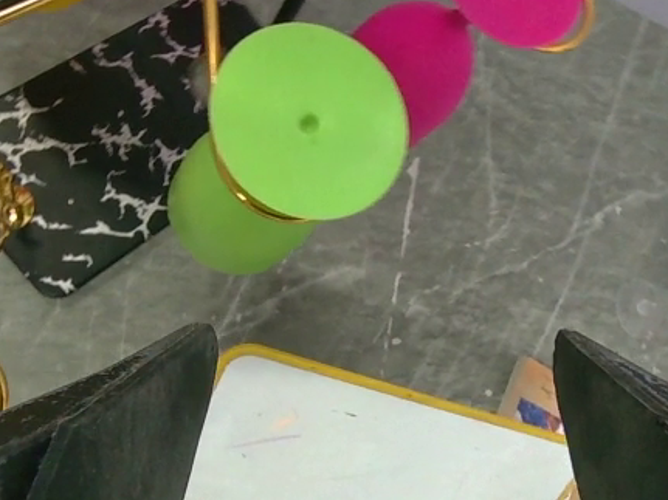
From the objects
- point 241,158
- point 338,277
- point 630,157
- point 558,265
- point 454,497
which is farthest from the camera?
point 630,157

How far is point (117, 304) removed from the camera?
0.476 metres

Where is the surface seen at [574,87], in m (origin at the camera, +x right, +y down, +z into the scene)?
(0.269, -0.183, 0.661)

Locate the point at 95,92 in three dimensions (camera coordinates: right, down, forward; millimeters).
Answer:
(-177, -118, 471)

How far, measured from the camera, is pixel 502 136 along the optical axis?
24.37 inches

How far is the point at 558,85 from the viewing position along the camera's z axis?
2.143 feet

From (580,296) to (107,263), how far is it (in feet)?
1.521

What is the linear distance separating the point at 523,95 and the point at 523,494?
1.320ft

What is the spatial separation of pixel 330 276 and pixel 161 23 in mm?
245

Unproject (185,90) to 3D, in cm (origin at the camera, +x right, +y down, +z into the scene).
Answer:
(-11.6, -12.6, 49.3)

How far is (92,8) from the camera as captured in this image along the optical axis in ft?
1.627

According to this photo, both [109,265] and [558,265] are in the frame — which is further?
[558,265]

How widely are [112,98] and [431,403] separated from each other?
326 mm

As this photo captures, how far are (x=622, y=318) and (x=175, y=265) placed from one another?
0.475 metres

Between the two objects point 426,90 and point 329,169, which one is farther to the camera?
point 426,90

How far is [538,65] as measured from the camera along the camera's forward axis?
647 mm

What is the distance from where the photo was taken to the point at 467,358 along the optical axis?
57.4 cm

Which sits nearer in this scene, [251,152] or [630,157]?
[251,152]

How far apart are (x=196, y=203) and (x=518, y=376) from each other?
1.285 ft

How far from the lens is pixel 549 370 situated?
0.589 meters

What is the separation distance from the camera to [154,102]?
1.588 feet

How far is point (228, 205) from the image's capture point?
0.962ft

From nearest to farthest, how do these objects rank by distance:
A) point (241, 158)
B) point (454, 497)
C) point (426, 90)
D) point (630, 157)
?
point (241, 158) → point (426, 90) → point (454, 497) → point (630, 157)
